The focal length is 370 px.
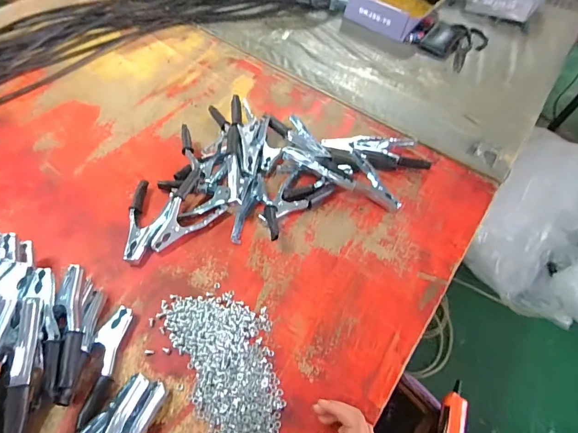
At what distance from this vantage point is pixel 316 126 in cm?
79.1

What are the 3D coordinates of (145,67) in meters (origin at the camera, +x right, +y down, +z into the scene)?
(-0.335, -0.345, 0.819)

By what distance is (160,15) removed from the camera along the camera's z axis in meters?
0.944

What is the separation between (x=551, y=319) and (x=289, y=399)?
4.955 feet

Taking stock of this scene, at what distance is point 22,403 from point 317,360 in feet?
1.138

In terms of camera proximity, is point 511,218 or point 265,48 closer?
point 265,48

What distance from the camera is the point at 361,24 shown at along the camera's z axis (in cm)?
104.5

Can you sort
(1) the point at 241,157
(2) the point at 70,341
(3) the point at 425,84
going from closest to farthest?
(2) the point at 70,341 < (1) the point at 241,157 < (3) the point at 425,84

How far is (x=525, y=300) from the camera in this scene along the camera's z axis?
1.551 m

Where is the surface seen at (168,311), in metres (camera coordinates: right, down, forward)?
(-0.173, 0.135, 0.506)

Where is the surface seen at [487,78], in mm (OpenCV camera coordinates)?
(498, -350, 980)

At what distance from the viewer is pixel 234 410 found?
445mm

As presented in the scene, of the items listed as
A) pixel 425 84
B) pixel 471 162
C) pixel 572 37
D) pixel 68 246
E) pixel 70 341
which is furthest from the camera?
pixel 572 37

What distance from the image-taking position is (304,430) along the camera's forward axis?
453 mm

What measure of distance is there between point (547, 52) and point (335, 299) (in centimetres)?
105.8

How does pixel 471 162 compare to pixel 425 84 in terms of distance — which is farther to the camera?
pixel 425 84

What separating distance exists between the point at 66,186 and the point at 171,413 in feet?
1.372

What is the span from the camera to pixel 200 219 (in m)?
0.596

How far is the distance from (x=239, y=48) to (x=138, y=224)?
57.3cm

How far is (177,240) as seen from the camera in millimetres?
580

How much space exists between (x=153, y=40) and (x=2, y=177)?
501 millimetres

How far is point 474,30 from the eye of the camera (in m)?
1.087
